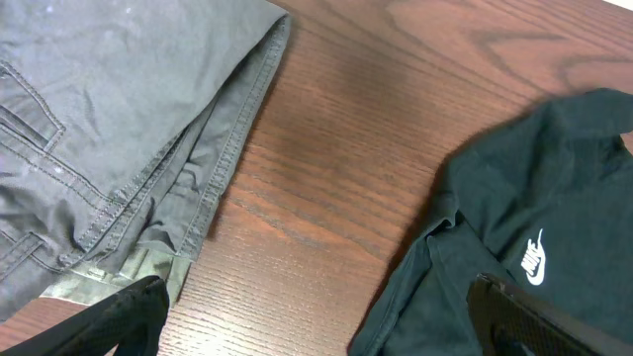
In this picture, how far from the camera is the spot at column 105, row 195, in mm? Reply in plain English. The depth of the spot at column 105, row 195 is 210 millimeters.
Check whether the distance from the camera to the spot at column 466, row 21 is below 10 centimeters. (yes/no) no
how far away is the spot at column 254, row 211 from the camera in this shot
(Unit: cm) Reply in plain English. The spot at column 254, row 211 has a depth from the camera of 27.3 centimeters.
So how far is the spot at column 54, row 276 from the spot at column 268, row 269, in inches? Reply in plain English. The Euclidean distance from the spot at column 54, row 276 to the spot at column 268, row 269 measures 5.6 inches.
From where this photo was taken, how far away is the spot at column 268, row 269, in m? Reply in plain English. The spot at column 268, row 269 sits 0.266 meters from the camera.
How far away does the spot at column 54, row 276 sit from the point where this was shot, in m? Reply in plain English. The distance from the camera to the spot at column 54, row 276 is 0.201 meters.
